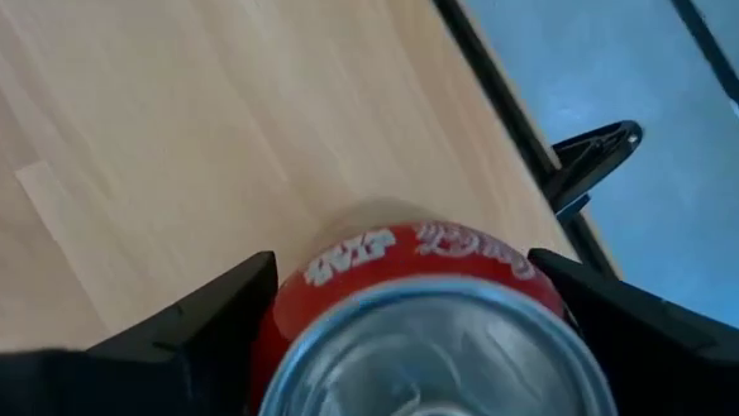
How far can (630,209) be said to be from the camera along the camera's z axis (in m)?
1.239

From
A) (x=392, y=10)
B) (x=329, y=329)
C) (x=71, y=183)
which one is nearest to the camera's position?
(x=329, y=329)

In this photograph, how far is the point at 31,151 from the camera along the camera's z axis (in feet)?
0.699

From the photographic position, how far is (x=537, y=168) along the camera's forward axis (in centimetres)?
24.0

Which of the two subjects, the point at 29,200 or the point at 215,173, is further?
the point at 29,200

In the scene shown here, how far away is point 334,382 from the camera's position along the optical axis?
70 millimetres

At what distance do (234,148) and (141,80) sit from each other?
5.2 centimetres

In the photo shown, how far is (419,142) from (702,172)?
1.483m

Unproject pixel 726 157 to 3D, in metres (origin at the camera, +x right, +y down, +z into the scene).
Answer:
(1.124, -0.159, 1.303)

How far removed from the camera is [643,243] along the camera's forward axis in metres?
1.242

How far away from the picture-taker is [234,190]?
0.188 m

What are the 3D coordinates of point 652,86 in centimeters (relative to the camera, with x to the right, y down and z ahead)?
(86.4, -37.1, 126.0)

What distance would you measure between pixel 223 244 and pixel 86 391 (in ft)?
0.488

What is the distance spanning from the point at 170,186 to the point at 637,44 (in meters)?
1.486

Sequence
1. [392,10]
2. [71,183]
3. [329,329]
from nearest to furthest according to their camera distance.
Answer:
[329,329]
[71,183]
[392,10]

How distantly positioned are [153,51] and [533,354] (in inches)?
7.76

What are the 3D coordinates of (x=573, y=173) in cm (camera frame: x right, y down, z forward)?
(11.6, -1.9, 23.5)

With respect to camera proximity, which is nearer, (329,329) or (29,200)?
(329,329)

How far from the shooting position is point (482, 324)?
72mm

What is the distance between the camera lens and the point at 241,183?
0.189 metres

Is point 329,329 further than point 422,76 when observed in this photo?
No

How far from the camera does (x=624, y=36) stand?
1.249m
